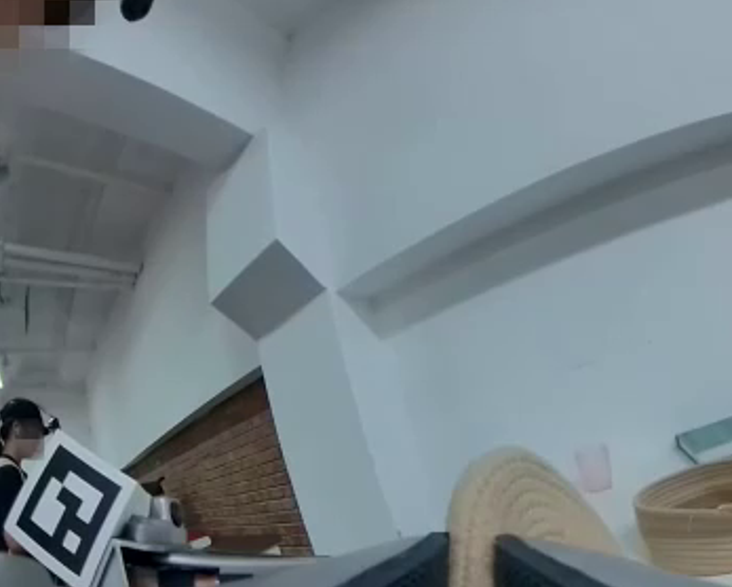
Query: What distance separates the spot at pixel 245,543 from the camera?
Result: 119.7 centimetres
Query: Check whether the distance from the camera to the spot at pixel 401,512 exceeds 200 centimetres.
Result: no
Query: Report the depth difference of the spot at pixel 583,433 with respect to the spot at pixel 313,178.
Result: -59.4 centimetres
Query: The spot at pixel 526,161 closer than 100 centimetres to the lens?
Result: yes
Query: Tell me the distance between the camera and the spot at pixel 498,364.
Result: 80.8 centimetres
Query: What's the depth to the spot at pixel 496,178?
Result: 76.3 centimetres
